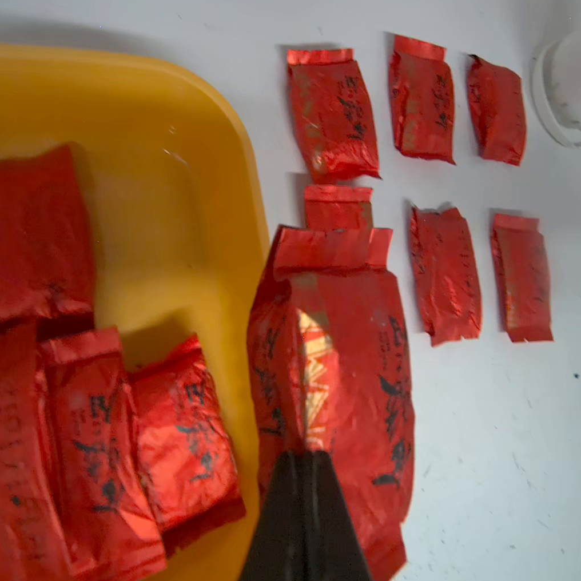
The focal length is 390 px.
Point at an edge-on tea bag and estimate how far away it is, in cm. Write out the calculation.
Pixel: (331, 103)
Opposite edges: (324, 50), (340, 180)
Apparent size = √((340 − 324)² + (180 − 50)²) = 131 px
Physical size ≈ 9.4 cm
Depth = focal length × physical size / apparent size = 390 × 9.4 / 131 = 28.0 cm
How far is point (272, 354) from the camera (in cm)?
9.5
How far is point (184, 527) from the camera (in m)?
0.198
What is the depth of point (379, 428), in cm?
11.0
